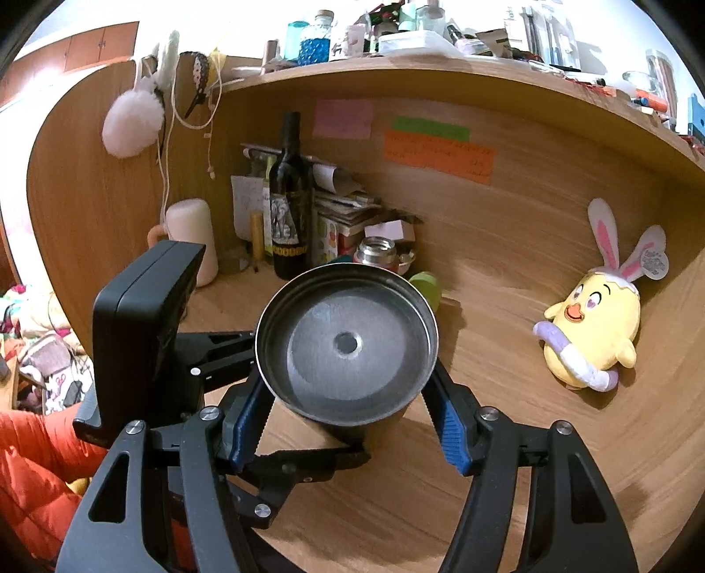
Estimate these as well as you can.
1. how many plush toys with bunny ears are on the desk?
there's one.
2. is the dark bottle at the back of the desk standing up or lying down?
it's standing upright.
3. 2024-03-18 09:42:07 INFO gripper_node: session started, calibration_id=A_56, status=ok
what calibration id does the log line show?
A_56
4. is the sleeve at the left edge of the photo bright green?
no, it's red-orange
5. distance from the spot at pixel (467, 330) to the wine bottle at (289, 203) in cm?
35.3 cm.
